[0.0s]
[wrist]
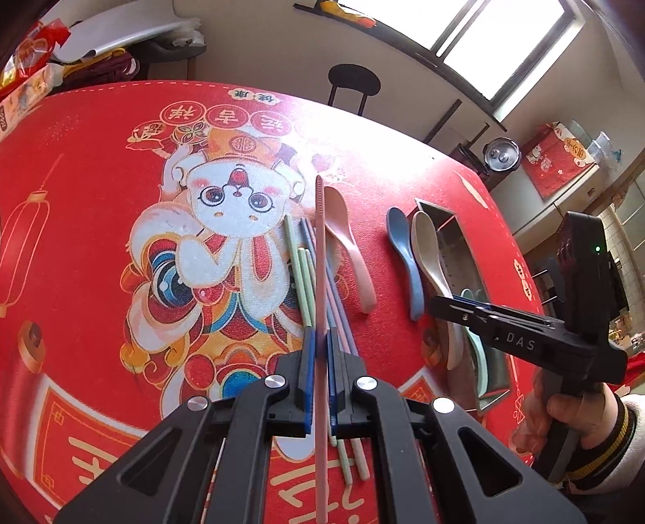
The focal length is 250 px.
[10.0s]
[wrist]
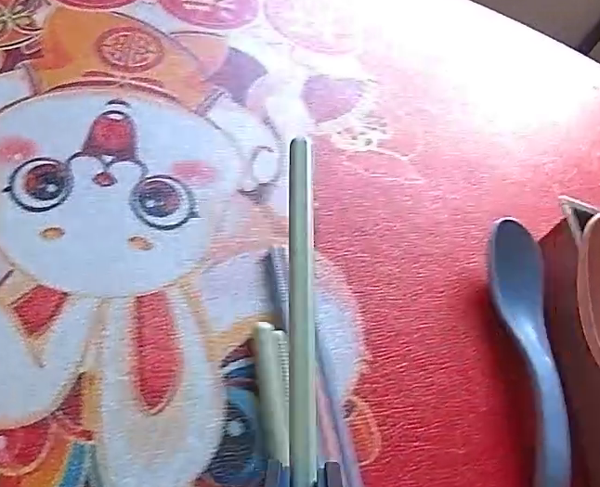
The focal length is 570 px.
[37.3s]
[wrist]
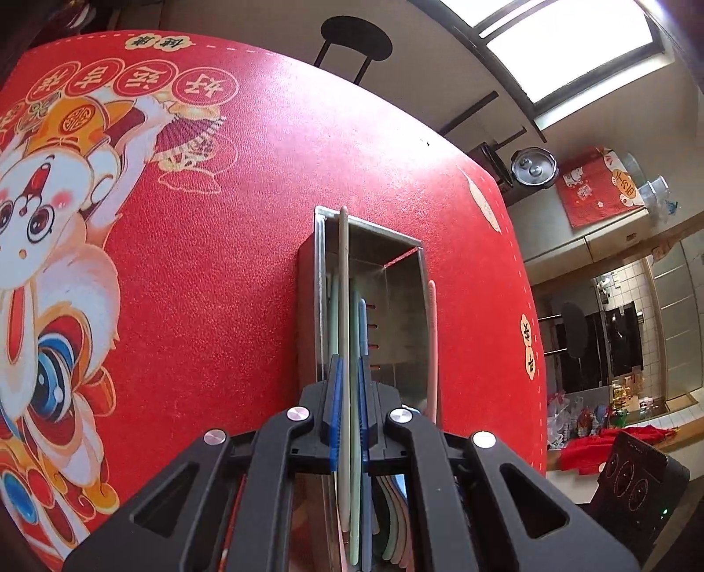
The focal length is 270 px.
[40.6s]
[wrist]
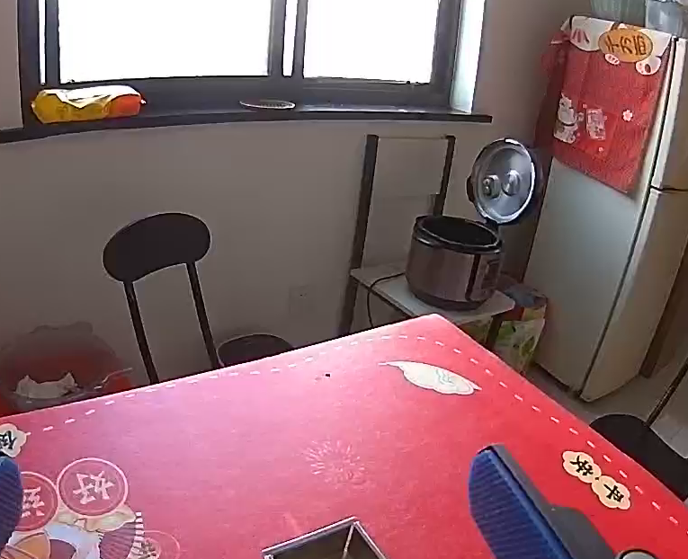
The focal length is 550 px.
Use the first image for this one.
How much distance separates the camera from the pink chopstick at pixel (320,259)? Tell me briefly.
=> About 14.8 cm.
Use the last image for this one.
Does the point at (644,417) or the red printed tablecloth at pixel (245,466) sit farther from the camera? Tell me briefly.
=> Probably the point at (644,417).
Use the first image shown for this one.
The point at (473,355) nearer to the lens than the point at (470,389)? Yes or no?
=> No.
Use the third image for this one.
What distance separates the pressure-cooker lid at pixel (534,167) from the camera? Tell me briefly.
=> Estimated at 109.3 cm.
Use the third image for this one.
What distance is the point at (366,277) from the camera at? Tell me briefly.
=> Around 22.2 cm.
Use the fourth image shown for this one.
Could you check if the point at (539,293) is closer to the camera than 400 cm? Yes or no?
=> Yes.
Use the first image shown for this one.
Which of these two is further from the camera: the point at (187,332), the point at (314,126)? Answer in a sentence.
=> The point at (314,126), it's more distant.
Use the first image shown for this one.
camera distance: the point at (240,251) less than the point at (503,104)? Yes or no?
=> Yes.
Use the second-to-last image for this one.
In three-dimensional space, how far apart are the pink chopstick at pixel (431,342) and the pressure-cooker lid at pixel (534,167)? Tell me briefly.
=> Roughly 148.5 cm in a straight line.
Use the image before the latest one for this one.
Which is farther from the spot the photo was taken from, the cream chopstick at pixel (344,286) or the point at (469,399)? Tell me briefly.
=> Probably the point at (469,399).
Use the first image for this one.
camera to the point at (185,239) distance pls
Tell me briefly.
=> Roughly 20.7 cm.
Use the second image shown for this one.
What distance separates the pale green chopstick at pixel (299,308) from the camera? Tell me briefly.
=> 15.0 cm from the camera.
